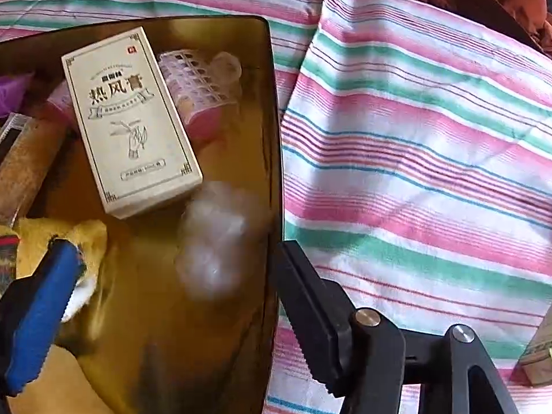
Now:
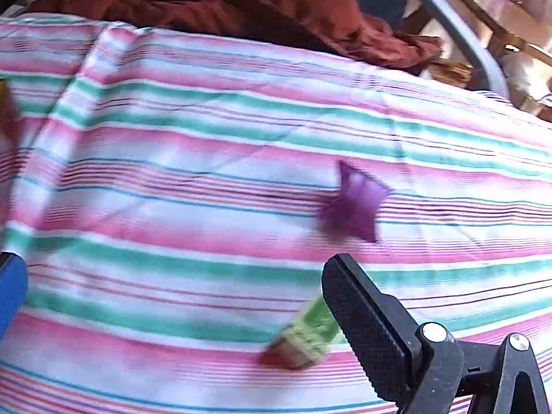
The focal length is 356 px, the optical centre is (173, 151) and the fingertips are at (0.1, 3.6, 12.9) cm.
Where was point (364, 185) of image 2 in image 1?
out of view
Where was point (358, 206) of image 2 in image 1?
out of view
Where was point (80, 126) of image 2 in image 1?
[332, 89]
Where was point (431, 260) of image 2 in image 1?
out of view
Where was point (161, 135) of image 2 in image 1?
[428, 115]
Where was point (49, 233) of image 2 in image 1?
[320, 225]
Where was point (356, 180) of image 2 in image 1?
out of view
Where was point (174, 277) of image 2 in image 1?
[458, 286]
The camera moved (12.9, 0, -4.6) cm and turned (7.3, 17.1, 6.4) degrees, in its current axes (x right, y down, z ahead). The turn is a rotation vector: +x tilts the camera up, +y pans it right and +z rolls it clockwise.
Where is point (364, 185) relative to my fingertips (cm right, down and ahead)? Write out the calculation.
In image 1: out of view, so can't triangulate
Depth by eye ≈ 24.8 cm
Right of the camera ≈ 14.9 cm
Down from the camera ≈ 2.7 cm
From the fingertips = (right, down, depth) - fingertips = (14.9, 2.7, 24.8) - (0.1, 3.6, 12.9) = (14.8, -0.9, 11.9) cm
Would closing now pinch that exact spot? no
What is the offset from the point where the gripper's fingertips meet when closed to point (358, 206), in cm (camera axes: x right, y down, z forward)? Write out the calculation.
In image 1: out of view, so can't triangulate
Depth by eye ≈ 23.9 cm
Right of the camera ≈ 13.9 cm
Down from the camera ≈ 4.1 cm
From the fingertips = (right, down, depth) - fingertips = (13.9, 4.1, 23.9) - (0.1, 3.6, 12.9) = (13.8, 0.5, 11.0) cm
Would closing now pinch that exact spot? no
